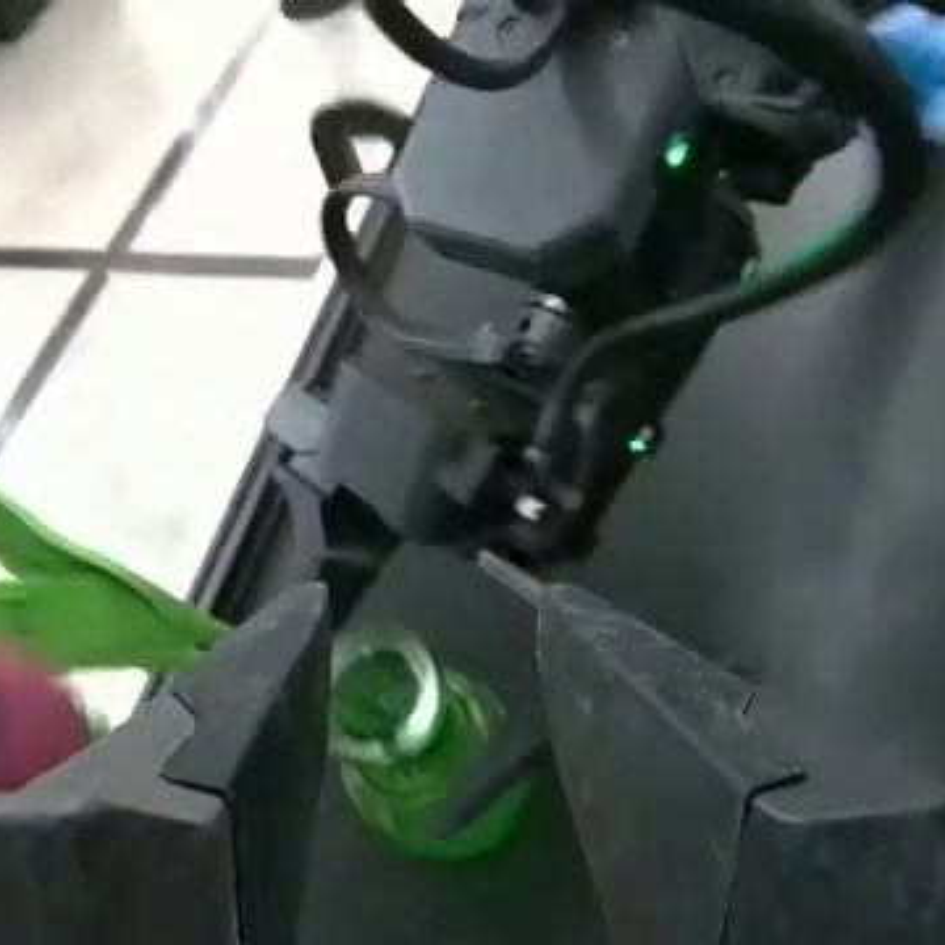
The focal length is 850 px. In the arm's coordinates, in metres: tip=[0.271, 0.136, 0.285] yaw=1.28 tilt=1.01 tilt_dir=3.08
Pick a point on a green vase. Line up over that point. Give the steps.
Green vase: at (418, 717)
Where the gripper would land: (646, 939)
Gap right in the picture ~ -0.055 m
Gap up in the picture ~ 0.054 m
Picture right, in the arm's axes = (cos(yaw), sin(yaw)) = (cos(1.28), sin(1.28)) = (0.287, 0.958)
Picture up, in the arm's axes = (-sin(yaw), cos(yaw)) = (-0.958, 0.287)
Move = gap right * picture right + gap up * picture up = -0.055 * (0.287, 0.958) + 0.054 * (-0.958, 0.287) = (-0.068, -0.037) m
Target = tip + move = (0.271, 0.136) + (-0.068, -0.037) = (0.203, 0.099) m
Distance to move = sqrt((-0.068)**2 + (-0.037)**2) = 0.077 m
Lined up to begin with (within 0.02 m)? 0.077 >= 0.02, so no
